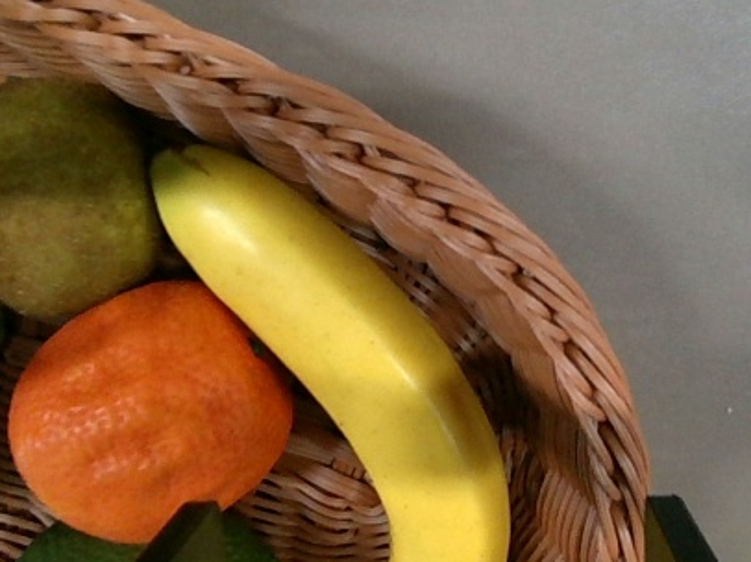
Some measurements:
**Question:** you need to point at the banana - up or down in your camera picture?
a. up
b. down
**Answer:** a. up

**Question:** Estimate how much forward motion is left before the fingertips draw level with the brownish kiwi.
a. 34 mm
b. 15 mm
c. 23 mm
**Answer:** a. 34 mm

**Question:** What horizontal-and-vertical displacement aligns the gripper with the brownish kiwi?
a. left by 103 mm, down by 72 mm
b. right by 103 mm, down by 72 mm
c. right by 103 mm, up by 72 mm
d. left by 103 mm, up by 72 mm
**Answer:** d. left by 103 mm, up by 72 mm

**Question:** What's the depth to the banana?
a. 96 mm
b. 46 mm
c. 199 mm
**Answer:** c. 199 mm

**Question:** Right or left: which way to slide the gripper toward the banana?
a. left
b. right
**Answer:** a. left

